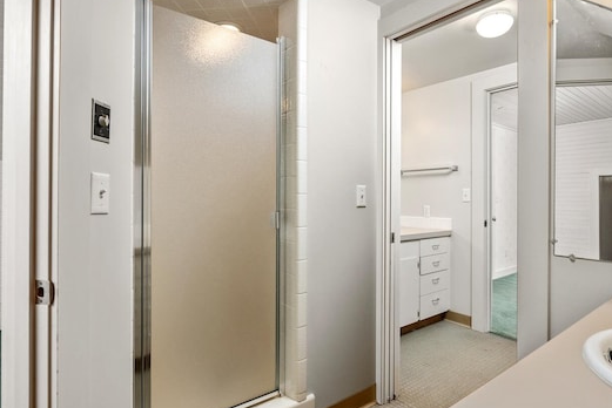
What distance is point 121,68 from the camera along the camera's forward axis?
102cm

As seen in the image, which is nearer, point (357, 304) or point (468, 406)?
point (468, 406)

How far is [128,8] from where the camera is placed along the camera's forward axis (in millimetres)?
1047

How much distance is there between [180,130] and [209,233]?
0.45 meters

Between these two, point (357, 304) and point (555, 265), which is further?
point (357, 304)

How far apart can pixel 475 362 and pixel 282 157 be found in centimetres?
200

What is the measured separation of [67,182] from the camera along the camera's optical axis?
2.68 ft

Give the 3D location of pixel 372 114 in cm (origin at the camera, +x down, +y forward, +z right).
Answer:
(-51, 192, 38)

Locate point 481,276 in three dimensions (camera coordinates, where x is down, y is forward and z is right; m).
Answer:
(0.62, 2.94, 1.52)

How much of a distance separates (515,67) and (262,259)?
257cm

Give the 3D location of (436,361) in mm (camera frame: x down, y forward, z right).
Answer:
(1118, 2426, 925)

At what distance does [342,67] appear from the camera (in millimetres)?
1777

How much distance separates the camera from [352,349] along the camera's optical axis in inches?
73.3

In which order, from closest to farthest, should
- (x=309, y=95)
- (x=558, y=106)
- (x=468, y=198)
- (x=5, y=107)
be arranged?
(x=5, y=107) → (x=558, y=106) → (x=309, y=95) → (x=468, y=198)

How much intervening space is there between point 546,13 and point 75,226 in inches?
66.2

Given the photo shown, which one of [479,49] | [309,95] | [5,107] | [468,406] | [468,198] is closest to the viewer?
[468,406]

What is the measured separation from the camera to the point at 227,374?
5.08 ft

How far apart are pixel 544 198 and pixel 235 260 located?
128 cm

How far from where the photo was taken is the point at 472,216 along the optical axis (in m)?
3.02

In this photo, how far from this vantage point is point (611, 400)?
57cm

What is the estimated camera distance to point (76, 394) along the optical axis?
33.8 inches

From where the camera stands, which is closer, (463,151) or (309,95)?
(309,95)

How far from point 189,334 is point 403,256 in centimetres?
183
